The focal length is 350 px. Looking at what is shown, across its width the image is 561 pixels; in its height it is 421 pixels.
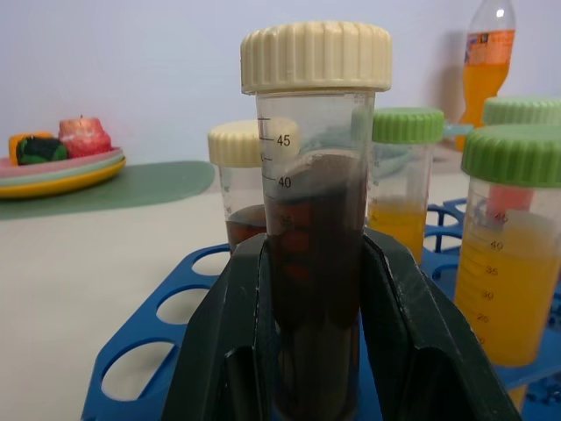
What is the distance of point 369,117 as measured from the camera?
0.079 metres

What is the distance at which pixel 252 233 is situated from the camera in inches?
5.90

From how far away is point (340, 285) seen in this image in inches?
3.24

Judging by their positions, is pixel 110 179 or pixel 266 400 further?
pixel 110 179

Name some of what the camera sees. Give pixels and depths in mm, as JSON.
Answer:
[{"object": "dark tube", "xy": [315, 254], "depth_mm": 80}]

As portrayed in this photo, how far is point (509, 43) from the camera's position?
0.510m

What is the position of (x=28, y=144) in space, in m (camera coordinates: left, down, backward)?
(0.341, -0.091, -0.466)

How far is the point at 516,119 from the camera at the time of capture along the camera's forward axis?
161 millimetres

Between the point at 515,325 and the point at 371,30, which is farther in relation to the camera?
the point at 515,325

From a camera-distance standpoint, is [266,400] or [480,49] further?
[480,49]

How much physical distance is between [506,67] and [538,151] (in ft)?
1.839

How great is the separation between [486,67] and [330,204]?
580 millimetres

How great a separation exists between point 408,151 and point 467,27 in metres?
0.580

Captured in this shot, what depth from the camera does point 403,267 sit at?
0.073m

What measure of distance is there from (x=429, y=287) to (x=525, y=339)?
67mm

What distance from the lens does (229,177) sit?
14.1 centimetres

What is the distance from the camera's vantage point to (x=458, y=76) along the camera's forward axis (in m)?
0.611

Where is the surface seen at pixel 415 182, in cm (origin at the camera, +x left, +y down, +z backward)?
(-6.1, -1.3, -15.8)
